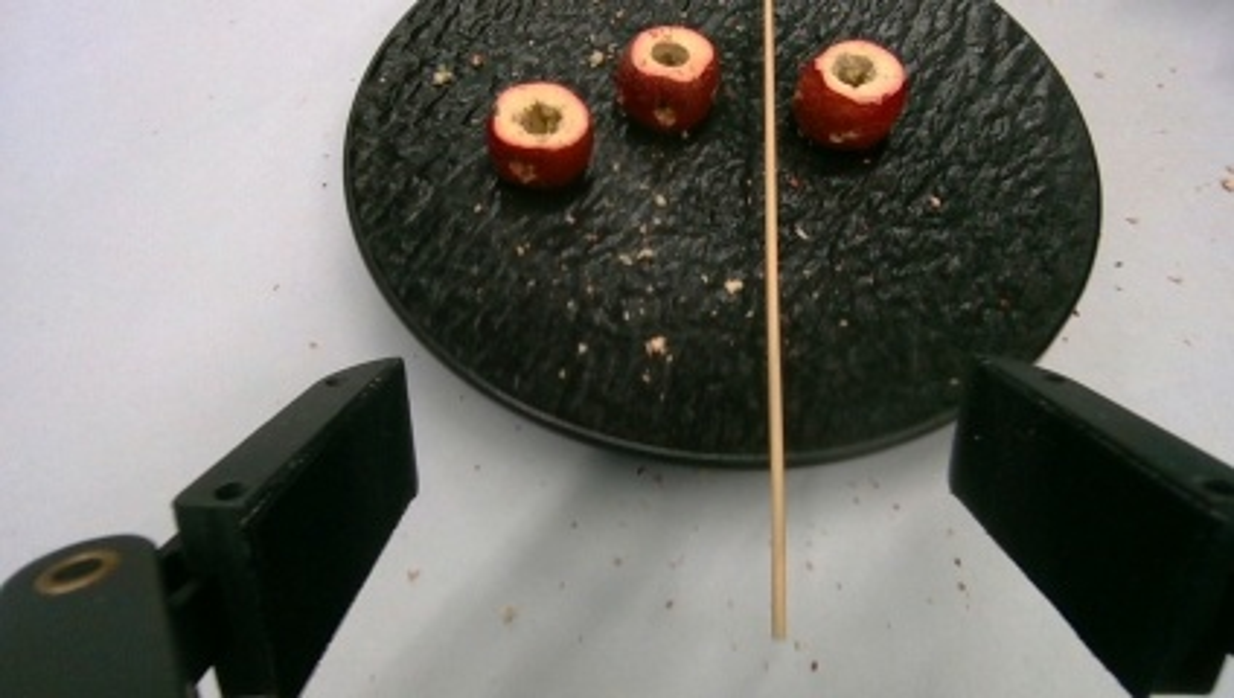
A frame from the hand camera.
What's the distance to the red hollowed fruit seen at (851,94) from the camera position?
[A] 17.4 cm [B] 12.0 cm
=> A
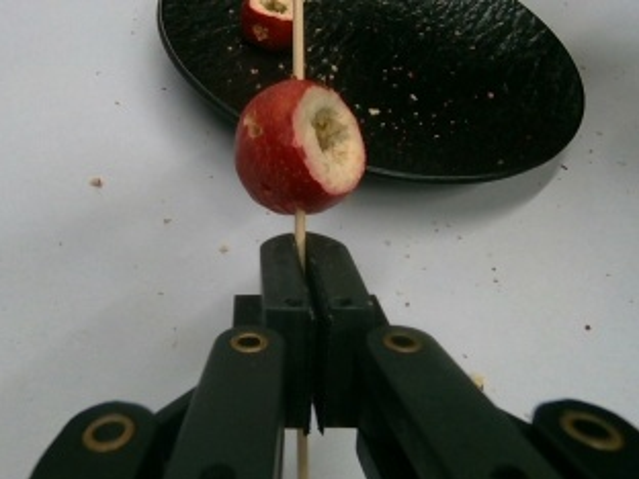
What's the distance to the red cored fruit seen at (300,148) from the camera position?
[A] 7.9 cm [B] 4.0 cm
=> A
